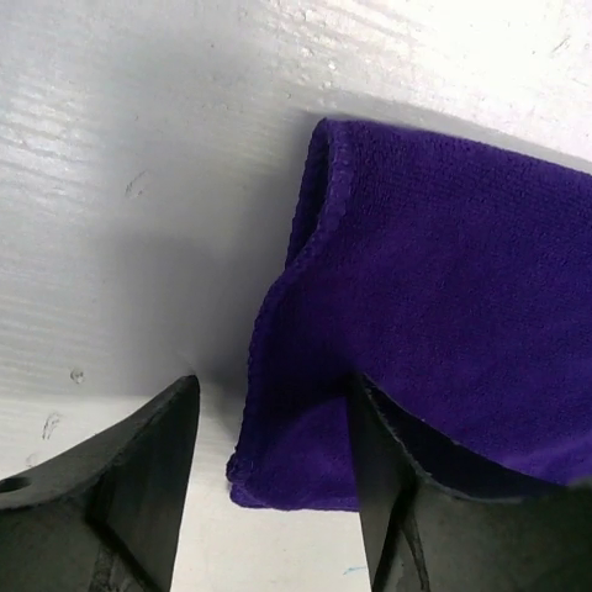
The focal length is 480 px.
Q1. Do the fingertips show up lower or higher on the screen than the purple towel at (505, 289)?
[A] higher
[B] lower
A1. [B] lower

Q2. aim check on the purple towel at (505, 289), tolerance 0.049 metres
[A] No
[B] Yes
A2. [A] No

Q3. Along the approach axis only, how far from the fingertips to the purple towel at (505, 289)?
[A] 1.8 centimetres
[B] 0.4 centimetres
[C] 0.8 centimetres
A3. [A] 1.8 centimetres

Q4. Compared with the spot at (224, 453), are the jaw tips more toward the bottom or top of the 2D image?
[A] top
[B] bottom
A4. [A] top

